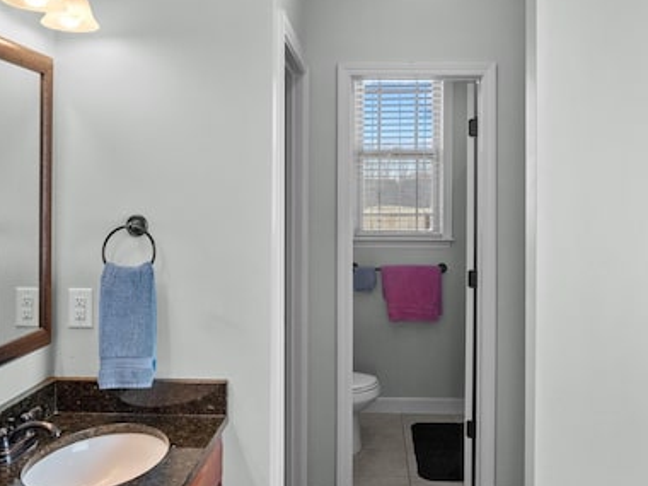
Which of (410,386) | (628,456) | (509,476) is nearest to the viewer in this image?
(628,456)

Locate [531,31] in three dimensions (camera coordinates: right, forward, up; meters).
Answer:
(0.62, 1.98, 0.63)

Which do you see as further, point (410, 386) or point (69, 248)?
point (410, 386)

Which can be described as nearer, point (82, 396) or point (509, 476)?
point (82, 396)

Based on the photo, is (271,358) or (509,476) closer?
(271,358)

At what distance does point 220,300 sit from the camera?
2011 mm

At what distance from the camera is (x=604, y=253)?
1.89 meters

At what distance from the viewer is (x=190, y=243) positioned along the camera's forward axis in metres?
2.02

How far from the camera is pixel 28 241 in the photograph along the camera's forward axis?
1.90 metres

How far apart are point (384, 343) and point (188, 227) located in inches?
113

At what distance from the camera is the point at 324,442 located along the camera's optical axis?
3094 mm

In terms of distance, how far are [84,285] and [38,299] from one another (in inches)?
5.7

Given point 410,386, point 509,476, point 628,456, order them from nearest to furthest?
point 628,456
point 509,476
point 410,386

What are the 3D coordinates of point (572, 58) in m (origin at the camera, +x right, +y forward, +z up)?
(0.71, 1.90, 0.53)

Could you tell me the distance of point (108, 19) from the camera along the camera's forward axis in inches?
80.7

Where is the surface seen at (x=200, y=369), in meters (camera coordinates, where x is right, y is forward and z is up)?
(-0.38, 2.01, -0.39)

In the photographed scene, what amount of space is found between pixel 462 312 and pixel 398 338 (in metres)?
0.49

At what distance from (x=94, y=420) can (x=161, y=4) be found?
1254 mm

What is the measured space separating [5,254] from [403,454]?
274 centimetres

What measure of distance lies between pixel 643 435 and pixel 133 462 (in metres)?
1.46

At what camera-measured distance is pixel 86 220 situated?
6.73 feet

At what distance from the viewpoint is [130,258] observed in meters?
2.05

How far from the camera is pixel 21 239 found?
6.11 feet
